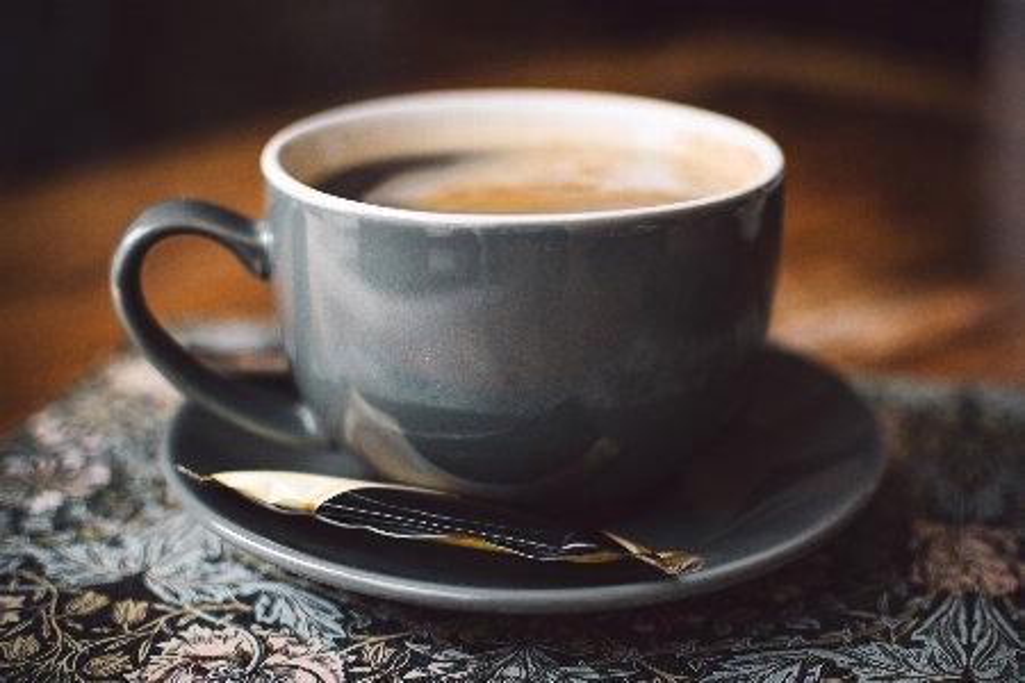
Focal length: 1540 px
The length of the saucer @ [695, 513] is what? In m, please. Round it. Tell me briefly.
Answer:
Probably 0.14m.
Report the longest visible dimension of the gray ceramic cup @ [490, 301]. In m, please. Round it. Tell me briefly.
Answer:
Estimated 0.13m.
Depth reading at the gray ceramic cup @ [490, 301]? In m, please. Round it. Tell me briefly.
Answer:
Around 0.29m.
